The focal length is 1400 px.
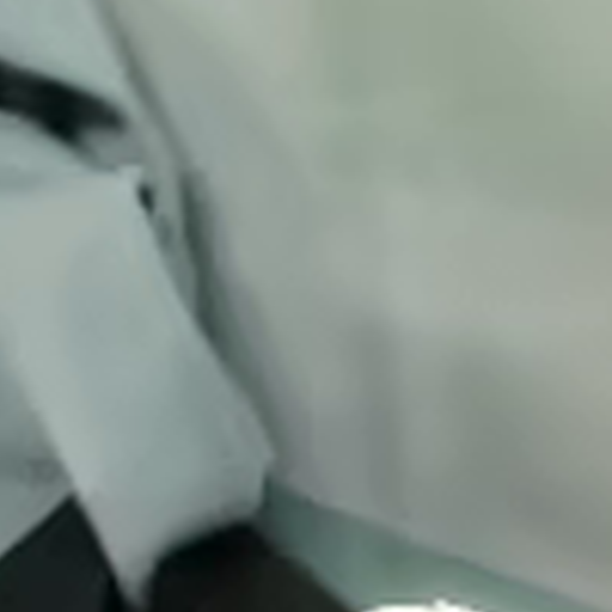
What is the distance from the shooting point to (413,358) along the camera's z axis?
0.152m

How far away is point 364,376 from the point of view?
157mm

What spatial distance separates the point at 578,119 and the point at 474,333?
0.027 m

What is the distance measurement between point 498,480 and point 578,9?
0.166 ft

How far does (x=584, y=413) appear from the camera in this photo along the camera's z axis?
0.140m

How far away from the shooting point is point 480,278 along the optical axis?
14.3cm

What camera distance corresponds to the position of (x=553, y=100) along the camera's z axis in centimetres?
12.9

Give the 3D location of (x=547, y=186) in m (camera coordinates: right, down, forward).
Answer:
(0.022, -0.011, 0.133)

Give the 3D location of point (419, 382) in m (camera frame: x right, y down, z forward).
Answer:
(0.012, 0.008, 0.153)

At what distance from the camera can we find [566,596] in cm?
14.8

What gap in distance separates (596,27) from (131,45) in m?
0.059

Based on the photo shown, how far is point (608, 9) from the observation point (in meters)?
0.122

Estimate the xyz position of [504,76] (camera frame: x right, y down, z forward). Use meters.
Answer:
(0.018, -0.021, 0.132)

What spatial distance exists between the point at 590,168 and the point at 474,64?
15 mm

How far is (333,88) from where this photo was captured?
0.147m

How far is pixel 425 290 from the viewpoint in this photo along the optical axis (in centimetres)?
14.8
